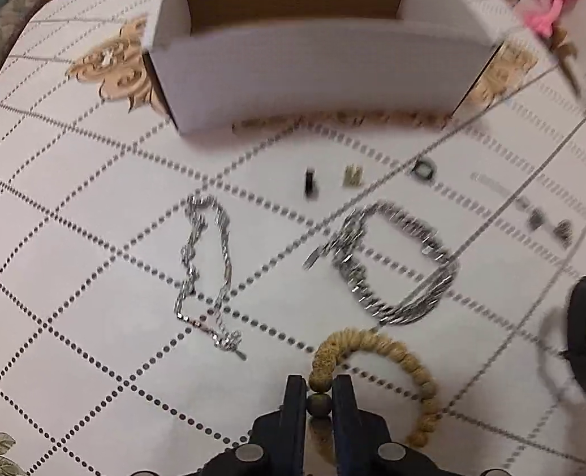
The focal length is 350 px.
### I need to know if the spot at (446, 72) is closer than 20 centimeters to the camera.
Yes.

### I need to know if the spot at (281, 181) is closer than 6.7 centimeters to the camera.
No.

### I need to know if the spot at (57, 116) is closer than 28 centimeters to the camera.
Yes.

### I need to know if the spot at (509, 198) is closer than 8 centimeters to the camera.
No.

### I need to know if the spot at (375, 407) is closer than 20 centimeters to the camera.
Yes.

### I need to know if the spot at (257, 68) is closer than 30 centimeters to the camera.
Yes.

